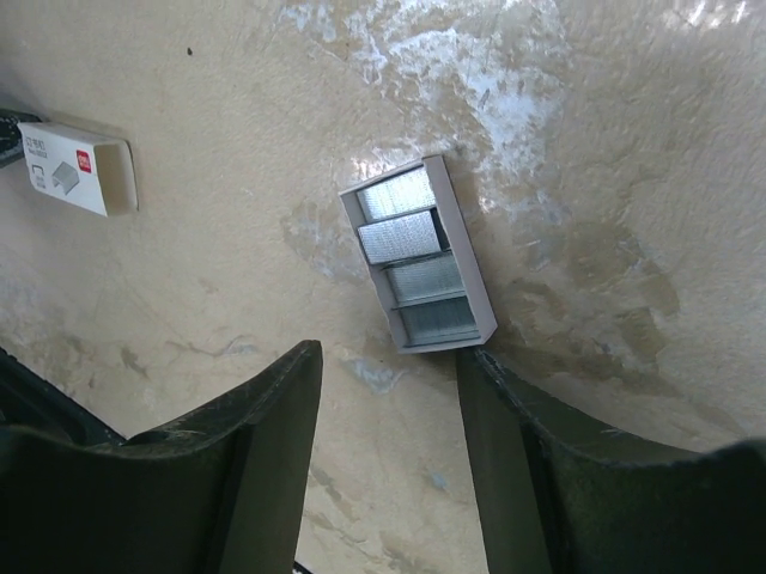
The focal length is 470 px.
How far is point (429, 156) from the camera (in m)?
0.135
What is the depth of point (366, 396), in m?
0.181
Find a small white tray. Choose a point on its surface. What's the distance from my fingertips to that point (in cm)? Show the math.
Where the fingertips would meet: pixel (388, 351), depth: about 14.9 cm
Small white tray: pixel (461, 227), depth: about 13.4 cm
Forward = object depth - fingertip depth = 13.4 - 14.9 = -1.5 cm
Right of the fingertips: about 2.1 cm
Down from the fingertips: about -3.7 cm
Distance = sqrt(forward^2 + right^2 + down^2) = sqrt((-1.5)^2 + 2.1^2 + (-3.7)^2) = 4.5 cm
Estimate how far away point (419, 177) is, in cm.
13.1
